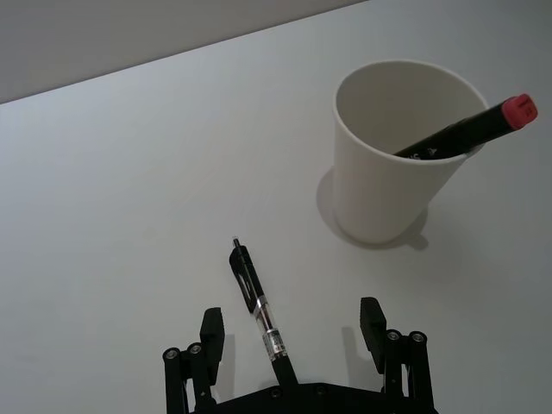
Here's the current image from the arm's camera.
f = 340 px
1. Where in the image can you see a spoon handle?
I can't find the spoon handle in this picture.
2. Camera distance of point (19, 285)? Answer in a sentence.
The depth is 0.25 m.
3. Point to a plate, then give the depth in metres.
I can't answer that: there isn't a plate in the photo.
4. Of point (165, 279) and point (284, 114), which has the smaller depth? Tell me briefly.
Going with point (165, 279).
